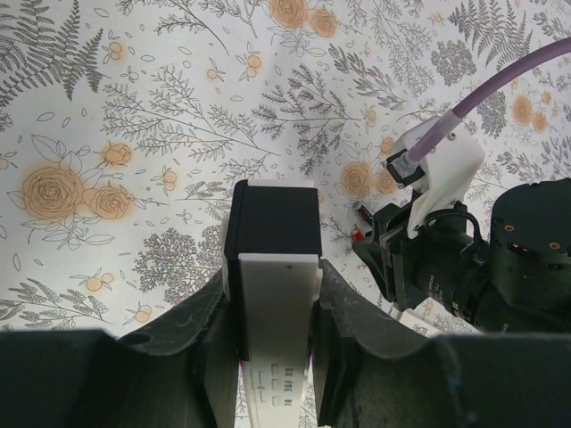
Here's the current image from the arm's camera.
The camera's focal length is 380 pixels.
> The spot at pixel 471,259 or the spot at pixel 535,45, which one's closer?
the spot at pixel 471,259
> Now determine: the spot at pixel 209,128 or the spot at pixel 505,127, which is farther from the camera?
the spot at pixel 505,127
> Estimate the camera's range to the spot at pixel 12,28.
10.8 in
